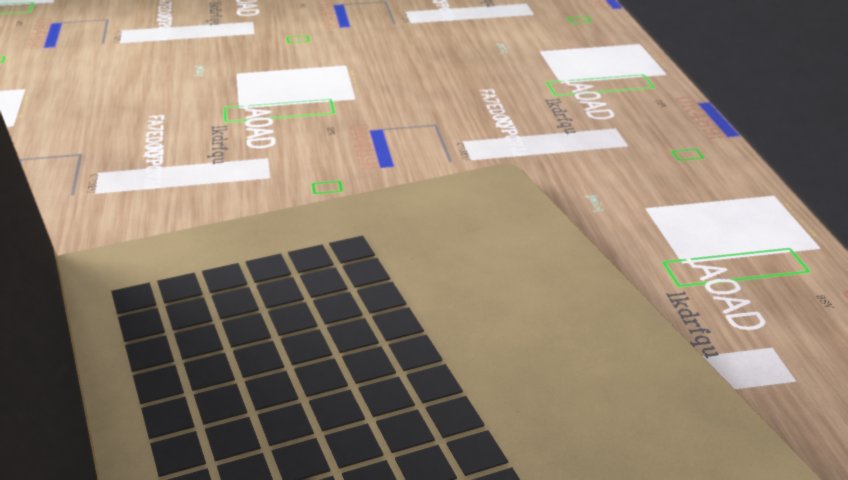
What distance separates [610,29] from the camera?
69.5 centimetres

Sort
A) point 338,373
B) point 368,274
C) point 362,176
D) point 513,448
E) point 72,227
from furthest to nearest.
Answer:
1. point 362,176
2. point 72,227
3. point 368,274
4. point 338,373
5. point 513,448

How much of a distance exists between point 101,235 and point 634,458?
27.3cm

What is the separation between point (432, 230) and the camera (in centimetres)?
46.8

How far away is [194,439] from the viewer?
1.171 feet

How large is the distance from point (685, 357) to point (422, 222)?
0.139m

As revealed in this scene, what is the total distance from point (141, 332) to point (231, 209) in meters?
0.114

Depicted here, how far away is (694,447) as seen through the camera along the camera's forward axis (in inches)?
13.98

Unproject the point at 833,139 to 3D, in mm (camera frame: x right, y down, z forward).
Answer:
(799, -196, 2008)

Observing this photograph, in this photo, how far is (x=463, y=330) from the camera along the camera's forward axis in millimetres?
408

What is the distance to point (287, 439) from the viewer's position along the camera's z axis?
357 mm

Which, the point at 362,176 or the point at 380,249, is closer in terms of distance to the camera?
the point at 380,249

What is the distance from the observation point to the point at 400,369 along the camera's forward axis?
38.9 cm

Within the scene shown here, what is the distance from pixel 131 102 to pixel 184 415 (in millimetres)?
290

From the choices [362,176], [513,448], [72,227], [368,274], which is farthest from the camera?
[362,176]

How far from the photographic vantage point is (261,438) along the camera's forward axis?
14.12 inches

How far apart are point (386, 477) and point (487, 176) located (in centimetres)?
20.4

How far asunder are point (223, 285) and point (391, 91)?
22.3cm

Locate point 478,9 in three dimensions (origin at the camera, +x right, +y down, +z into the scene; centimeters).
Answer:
(3.8, -16.2, 72.6)

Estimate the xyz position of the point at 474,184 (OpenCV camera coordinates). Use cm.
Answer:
(2.5, -2.7, 50.2)

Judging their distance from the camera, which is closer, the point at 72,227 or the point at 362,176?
the point at 72,227

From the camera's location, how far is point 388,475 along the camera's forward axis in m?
0.343
